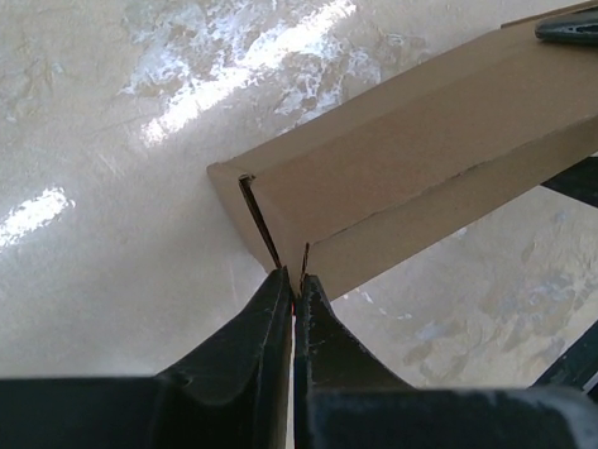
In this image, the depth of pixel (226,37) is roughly 23.9 centimetres.
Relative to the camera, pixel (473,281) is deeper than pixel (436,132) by 13.4 centimetres.
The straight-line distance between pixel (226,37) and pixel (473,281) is 18.9 centimetres.
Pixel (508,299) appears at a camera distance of 28.7 centimetres.
